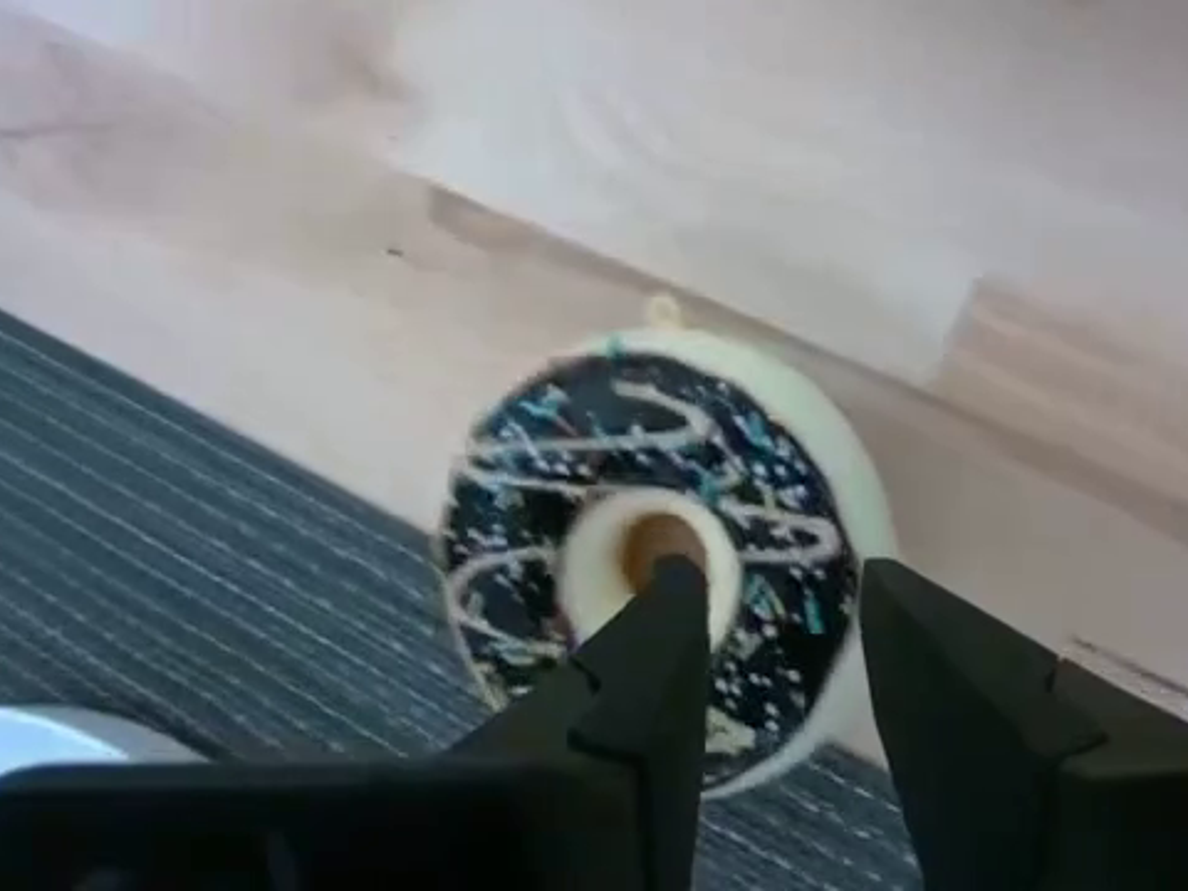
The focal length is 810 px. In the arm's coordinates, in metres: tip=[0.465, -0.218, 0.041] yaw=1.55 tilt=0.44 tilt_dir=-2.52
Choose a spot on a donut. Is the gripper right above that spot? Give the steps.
Donut: pixel (669, 446)
Going straight down, the gripper lands at: (810, 568)
Error right in the picture: about -0.023 m
Error up in the picture: about 0.020 m
Picture right, in the arm's axes = (cos(yaw), sin(yaw)) = (cos(1.55), sin(1.55)) = (0.021, 1.000)
Picture up, in the arm's axes = (-sin(yaw), cos(yaw)) = (-1.000, 0.021)
Move = error right * picture right + error up * picture up = -0.023 * (0.021, 1.000) + 0.020 * (-1.000, 0.021) = (-0.020, -0.023) m
Goal = tip + move = (0.465, -0.218) + (-0.020, -0.023) = (0.445, -0.241) m
Distance to move = sqrt((-0.020)^2 + (-0.023)^2) = 0.030 m
Lined up (within 0.02 m)? 0.030 >= 0.02, so no
